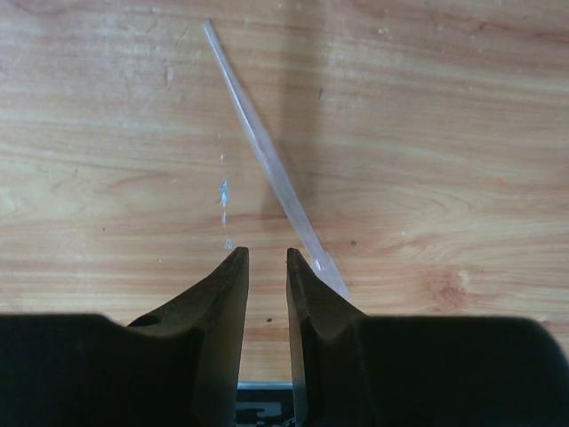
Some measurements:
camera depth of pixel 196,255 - 18.3 cm
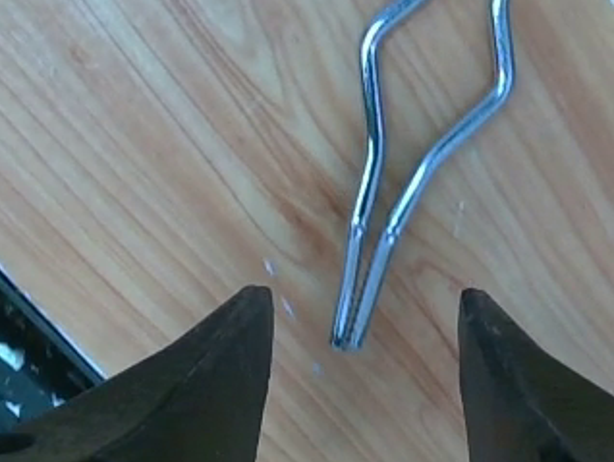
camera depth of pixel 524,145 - 16.8 cm
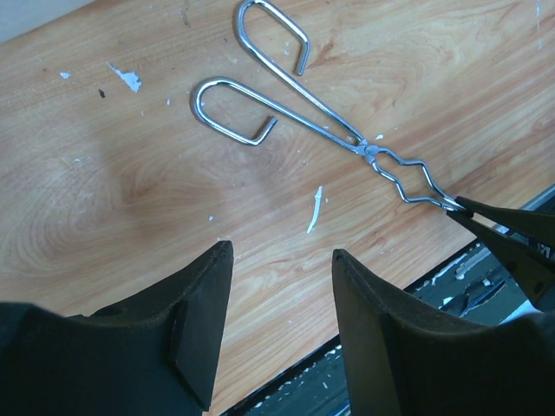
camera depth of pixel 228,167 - 20.3 cm
